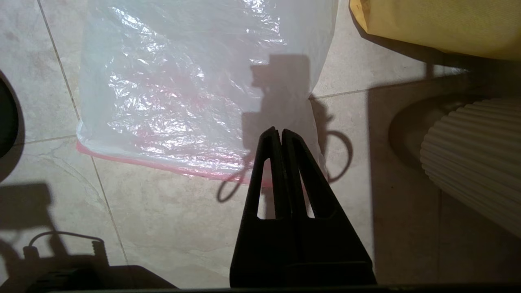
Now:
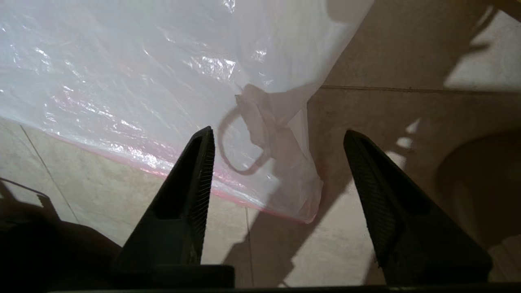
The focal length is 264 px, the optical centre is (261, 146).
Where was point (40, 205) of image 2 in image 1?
[92, 253]
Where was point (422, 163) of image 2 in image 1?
[379, 133]
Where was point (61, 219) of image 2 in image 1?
[110, 264]
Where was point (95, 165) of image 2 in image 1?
[154, 194]
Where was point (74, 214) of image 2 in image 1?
[125, 254]
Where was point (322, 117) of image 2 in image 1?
[315, 117]
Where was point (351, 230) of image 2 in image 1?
[352, 197]
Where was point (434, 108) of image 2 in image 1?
[372, 98]
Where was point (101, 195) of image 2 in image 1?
[155, 223]
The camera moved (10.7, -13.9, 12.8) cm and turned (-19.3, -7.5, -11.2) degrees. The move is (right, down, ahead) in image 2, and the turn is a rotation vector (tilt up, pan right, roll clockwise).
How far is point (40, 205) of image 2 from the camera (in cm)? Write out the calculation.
Match in image 1: (92, 253)
Lens distortion: small
Corrected for the turn = (92, 253) rotated by (19.3, 7.5, 11.2) degrees = (137, 128)
Parallax in x = 137 - 40 = 97 px
Pixels from centre = 137 - 261 = -124 px
Depth = (focal length × move right - pixels from centre × move ahead) / parallax = (264 × 10.7 - (-124) × 12.8) / 97 = (2824.8 - (-1587.2)) / 97 = 4412 / 97 = 45.5 cm
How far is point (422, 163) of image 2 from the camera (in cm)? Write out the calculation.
Match in image 1: (379, 133)
Lens distortion: small
Corrected for the turn = (379, 133) rotated by (19.3, 7.5, 11.2) degrees = (443, 66)
Parallax in y = 66 - 163 = -97 px
Pixels from centre = 66 - 146 = -80 px
Depth = (focal length × move down - pixels from centre × move ahead) / parallax = (264 × (-13.9) - (-80) × 12.8) / (-97) = (-3669.6 - (-1024)) / (-97) = -2645.6 / (-97) = 27.3 cm
